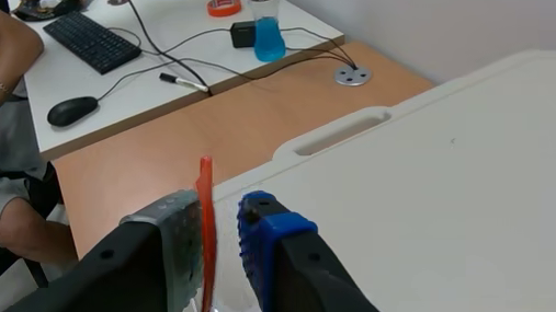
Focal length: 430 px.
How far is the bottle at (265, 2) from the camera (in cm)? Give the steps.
Physical size: about 6.0 cm
Edge pixels: (249, 4), (279, 1)
Apparent size = sqrt((279 - 249)^2 + (4 - 1)^2) = 30 px
Depth = focal length * physical size / apparent size = 430 * 6.0 / 30 = 86.0 cm
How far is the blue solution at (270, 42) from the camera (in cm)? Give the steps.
Physical size: about 9.1 cm
Edge pixels: (270, 16), (270, 61)
Apparent size = 61 - 16 = 45 px
Depth = focal length * physical size / apparent size = 430 * 9.1 / 45 = 87.0 cm
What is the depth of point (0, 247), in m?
1.082
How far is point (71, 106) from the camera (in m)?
0.871
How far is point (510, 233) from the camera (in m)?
0.311
